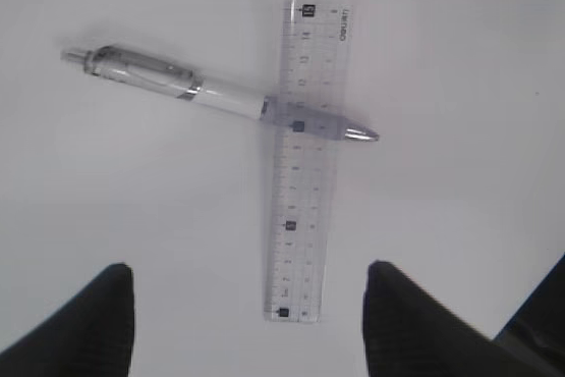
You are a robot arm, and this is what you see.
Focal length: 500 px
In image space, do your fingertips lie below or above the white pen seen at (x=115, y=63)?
below
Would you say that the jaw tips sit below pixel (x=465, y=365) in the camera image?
no
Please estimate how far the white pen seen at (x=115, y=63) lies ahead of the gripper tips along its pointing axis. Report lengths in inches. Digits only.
5.0
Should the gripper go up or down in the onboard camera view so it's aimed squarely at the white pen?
up
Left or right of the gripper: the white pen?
left
